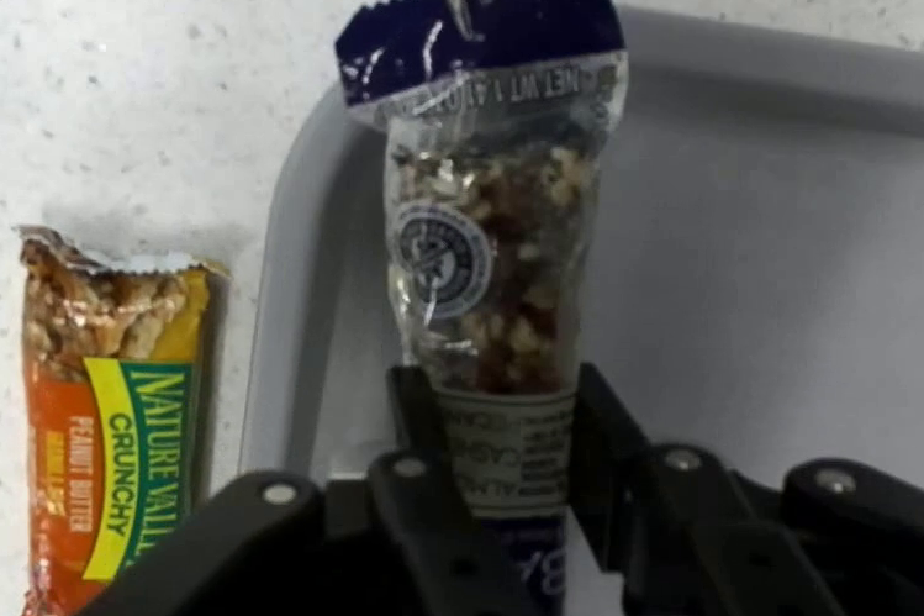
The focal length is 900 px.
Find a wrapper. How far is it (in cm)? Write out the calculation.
Pixel: (117, 327)
Edges: (30, 430), (196, 429)
Size in pixels = sqrt((196 - 30)**2 + (430 - 429)**2) = 166 px
True size ~ 3.9 cm
Distance = focal length * true size / size in pixels = 900 * 3.9 / 166 = 21.1 cm
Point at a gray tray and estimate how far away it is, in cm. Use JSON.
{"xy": [851, 262], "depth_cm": 23.1}
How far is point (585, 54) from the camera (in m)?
0.135
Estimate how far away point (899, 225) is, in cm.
22.7
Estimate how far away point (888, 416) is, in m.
0.253
